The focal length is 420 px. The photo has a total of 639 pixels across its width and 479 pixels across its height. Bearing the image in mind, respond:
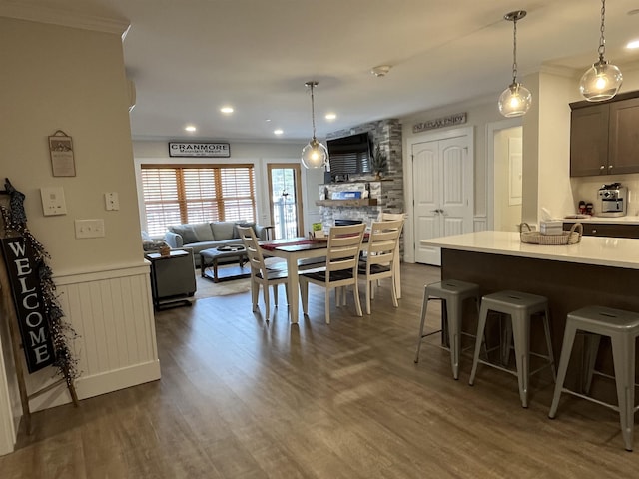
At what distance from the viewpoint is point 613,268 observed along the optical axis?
2305 mm

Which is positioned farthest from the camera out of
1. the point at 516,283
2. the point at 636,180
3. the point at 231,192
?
the point at 231,192

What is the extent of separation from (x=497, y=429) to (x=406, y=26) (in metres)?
2.69

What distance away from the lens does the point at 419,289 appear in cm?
528

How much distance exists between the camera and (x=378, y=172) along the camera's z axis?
281 inches

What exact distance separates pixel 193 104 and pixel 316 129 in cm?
310

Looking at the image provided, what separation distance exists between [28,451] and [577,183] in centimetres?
550

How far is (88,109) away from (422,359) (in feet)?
9.50

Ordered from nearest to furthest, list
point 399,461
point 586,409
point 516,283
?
point 399,461 → point 586,409 → point 516,283

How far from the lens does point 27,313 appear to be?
242cm

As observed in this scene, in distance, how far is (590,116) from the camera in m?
4.49

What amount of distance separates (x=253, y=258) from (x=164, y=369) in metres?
1.56

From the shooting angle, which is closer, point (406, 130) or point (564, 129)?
point (564, 129)

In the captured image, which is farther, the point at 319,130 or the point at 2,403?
the point at 319,130

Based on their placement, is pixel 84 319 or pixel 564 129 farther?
pixel 564 129

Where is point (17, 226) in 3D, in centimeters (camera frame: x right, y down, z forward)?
(-175, -8, 243)

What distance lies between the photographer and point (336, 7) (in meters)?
2.66

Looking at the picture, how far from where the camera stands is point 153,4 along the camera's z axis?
2500 mm

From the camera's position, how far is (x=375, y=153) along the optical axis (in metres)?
7.23

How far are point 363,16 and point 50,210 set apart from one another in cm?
237

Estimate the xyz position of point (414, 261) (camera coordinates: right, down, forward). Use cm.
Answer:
(163, 38, 719)

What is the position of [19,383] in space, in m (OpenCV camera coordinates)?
(-1.72, 0.83, 2.40)

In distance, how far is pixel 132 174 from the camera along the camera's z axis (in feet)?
9.39
